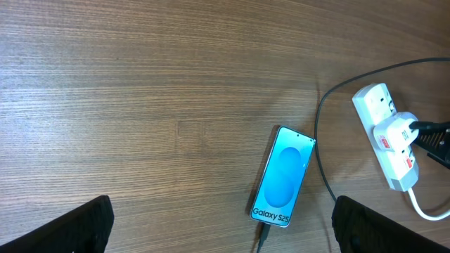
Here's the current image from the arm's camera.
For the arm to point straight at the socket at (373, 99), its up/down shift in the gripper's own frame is 5 cm down.
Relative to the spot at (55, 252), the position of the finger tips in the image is higher.
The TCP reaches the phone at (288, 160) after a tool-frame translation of 10 cm right, 13 cm down and 22 cm forward.
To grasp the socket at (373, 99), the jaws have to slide right.
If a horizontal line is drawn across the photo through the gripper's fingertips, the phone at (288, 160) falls above it.
